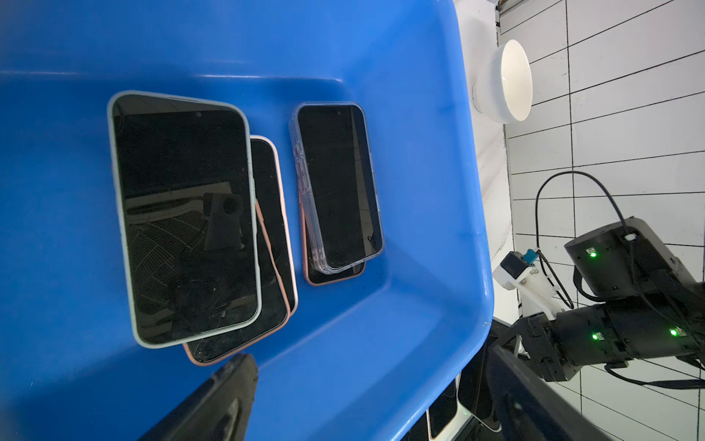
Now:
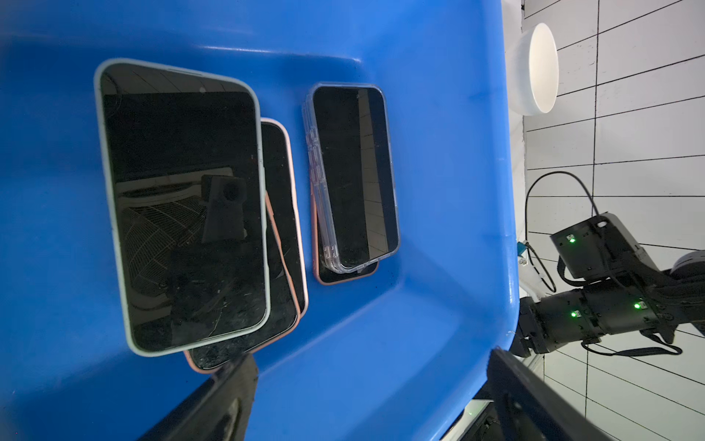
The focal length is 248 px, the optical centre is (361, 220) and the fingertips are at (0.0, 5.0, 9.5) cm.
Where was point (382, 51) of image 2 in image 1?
[360, 72]
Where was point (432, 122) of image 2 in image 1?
[407, 134]
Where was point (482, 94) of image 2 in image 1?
[447, 108]
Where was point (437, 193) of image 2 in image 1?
[415, 198]
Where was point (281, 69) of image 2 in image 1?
[268, 91]
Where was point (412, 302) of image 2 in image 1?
[399, 300]
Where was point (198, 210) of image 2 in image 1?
[200, 225]
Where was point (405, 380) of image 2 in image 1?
[390, 368]
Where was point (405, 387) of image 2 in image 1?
[390, 375]
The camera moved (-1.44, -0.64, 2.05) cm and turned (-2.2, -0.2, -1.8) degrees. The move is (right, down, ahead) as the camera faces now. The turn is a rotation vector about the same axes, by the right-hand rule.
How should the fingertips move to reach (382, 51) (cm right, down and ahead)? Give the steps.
Match in image 1: (360, 72)
Lens distortion: small
Without the rotation = (360, 72) rotated by (2.2, 0.2, 1.8) degrees = (366, 59)
Shift in x = 366 - 382 = -16 px
Pixels from centre = 366 - 361 = 5 px
Depth = (focal length * move right - pixels from centre * move ahead) / shift = (248 * (-1.44) - 5 * 2.05) / (-16) = (-357.12 - 10.25) / (-16) = -367.37 / (-16) = 23.0 cm
Right of the camera: about 1.9 cm
Down from the camera: about -14.8 cm
Offset = (right, down, depth) - fingertips = (1.9, -14.8, 23.0) - (0.0, 5.0, 9.5) = (1.9, -19.8, 13.5) cm
Between the fingers? no
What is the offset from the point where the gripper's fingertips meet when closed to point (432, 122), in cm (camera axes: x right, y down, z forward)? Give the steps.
Match in image 1: (407, 134)
Lens distortion: small
Without the rotation = (407, 134) rotated by (2.2, 0.2, 1.8) degrees = (411, 125)
Shift in x = 411 - 432 = -21 px
Pixels from centre = 411 - 361 = 50 px
Depth = (focal length * move right - pixels from centre * move ahead) / shift = (248 * (-1.44) - 50 * 2.05) / (-21) = (-357.12 - 102.5) / (-21) = -459.62 / (-21) = 21.9 cm
Right of the camera: about 6.3 cm
Down from the camera: about -8.1 cm
Offset = (right, down, depth) - fingertips = (6.3, -8.1, 21.9) - (0.0, 5.0, 9.5) = (6.3, -13.1, 12.4) cm
Between the fingers? no
